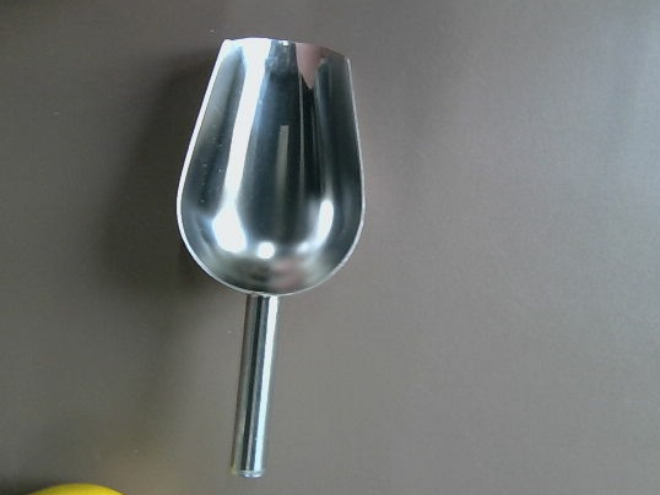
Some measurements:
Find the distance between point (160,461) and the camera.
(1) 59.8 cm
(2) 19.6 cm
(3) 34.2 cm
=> (3) 34.2 cm
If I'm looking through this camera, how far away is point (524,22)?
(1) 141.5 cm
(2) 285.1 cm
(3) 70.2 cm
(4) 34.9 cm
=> (4) 34.9 cm
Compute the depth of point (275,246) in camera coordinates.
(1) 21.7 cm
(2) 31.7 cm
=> (2) 31.7 cm
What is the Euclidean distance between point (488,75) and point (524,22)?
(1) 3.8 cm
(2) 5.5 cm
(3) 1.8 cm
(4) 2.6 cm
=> (1) 3.8 cm
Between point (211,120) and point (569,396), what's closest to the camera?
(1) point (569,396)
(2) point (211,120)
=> (2) point (211,120)
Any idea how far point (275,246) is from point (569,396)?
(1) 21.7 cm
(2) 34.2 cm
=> (1) 21.7 cm
